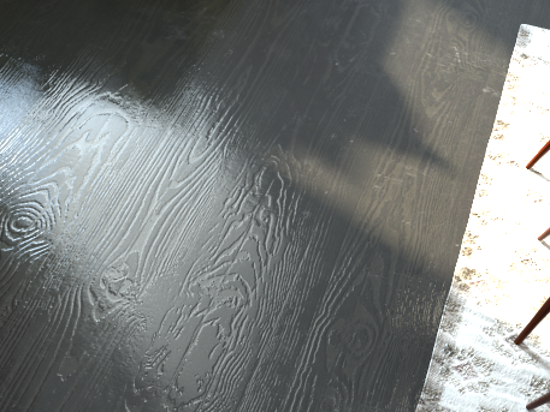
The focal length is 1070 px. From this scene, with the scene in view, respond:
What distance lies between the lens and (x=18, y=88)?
2.84 m

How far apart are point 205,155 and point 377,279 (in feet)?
1.87

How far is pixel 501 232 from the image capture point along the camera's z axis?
2749 millimetres

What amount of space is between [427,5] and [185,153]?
1.17m

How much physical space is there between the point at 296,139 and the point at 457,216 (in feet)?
1.56

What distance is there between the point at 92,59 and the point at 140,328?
1.00 m

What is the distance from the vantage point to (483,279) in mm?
2604

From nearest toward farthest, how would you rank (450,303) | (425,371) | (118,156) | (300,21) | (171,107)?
(425,371)
(450,303)
(118,156)
(171,107)
(300,21)

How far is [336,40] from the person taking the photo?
10.8 feet

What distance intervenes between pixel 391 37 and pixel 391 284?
108cm

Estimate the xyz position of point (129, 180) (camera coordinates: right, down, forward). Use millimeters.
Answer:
(-362, -63, 2647)

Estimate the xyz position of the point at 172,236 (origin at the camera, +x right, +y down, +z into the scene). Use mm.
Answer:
(-243, 72, 2528)

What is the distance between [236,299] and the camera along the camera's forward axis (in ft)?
7.92

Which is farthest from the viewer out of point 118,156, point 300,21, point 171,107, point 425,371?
point 300,21

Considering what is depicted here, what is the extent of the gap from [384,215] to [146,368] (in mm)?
808

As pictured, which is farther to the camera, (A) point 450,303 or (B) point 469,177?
(B) point 469,177

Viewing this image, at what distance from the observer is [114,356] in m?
2.23

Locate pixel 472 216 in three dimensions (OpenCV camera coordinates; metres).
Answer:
(0.50, 0.03, 2.77)

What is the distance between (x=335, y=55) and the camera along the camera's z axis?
3.22m

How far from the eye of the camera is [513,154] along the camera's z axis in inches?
118

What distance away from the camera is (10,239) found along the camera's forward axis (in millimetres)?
2424

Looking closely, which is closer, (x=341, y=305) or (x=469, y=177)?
(x=341, y=305)

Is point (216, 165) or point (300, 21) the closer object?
point (216, 165)
